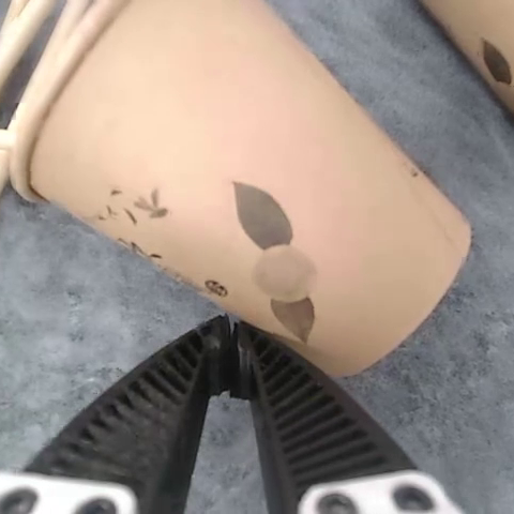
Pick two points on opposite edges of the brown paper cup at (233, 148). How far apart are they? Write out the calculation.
Real span ≈ 9.4 cm
Opposite edges: (83, 56), (450, 282)
Span in pixels = √((450 − 83)² + (282 − 56)²) = 431 px
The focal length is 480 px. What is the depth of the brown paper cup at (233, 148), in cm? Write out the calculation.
Depth = focal length × real span ÷ span in pixels = 480 × 9.4 ÷ 431 = 10.5 cm
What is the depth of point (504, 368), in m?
0.157
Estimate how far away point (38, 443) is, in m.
0.135
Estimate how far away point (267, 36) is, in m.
0.104
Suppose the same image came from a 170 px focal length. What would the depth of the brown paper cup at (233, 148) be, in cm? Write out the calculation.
Depth = focal length × real span ÷ span in pixels = 170 × 9.4 ÷ 431 = 3.7 cm
